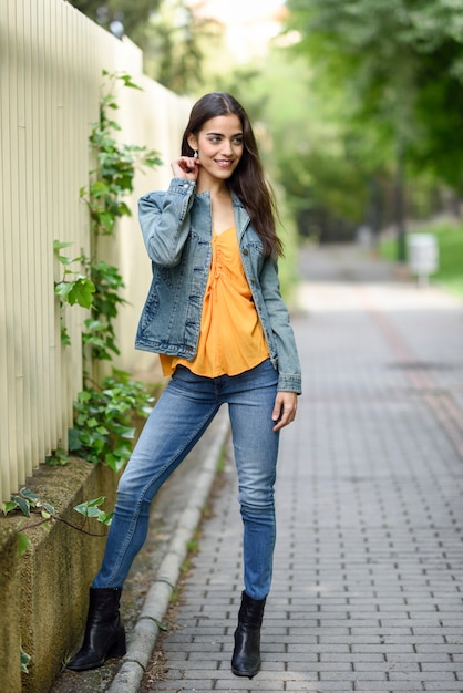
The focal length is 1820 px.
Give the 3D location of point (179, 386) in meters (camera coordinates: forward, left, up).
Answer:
(6.58, 0.19, -0.15)

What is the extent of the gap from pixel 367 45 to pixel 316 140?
35.4 m

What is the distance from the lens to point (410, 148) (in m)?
47.0

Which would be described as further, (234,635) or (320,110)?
(320,110)

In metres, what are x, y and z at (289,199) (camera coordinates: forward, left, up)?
(47.49, -1.51, 3.82)

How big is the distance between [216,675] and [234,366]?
49.0 inches

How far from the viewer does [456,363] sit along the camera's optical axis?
72.0ft

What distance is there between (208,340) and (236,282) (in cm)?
23

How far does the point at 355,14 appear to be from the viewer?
3484 cm

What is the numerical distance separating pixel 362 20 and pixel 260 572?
1160 inches

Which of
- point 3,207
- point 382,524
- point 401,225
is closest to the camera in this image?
point 3,207

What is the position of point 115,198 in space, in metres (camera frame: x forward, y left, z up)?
(8.79, 0.56, 0.71)

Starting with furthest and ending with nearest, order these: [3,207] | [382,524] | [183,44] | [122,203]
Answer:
[183,44]
[382,524]
[122,203]
[3,207]

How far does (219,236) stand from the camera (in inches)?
256

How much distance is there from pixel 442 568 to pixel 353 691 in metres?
2.58

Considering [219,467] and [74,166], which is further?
[219,467]

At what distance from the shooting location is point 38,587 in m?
5.99

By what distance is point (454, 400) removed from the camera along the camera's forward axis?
17.5 metres

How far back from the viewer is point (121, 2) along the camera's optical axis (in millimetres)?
20585

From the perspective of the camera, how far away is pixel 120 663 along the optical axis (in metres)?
6.80

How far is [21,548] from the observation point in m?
5.35

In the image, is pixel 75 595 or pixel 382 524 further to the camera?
pixel 382 524

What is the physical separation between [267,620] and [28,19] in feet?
9.38
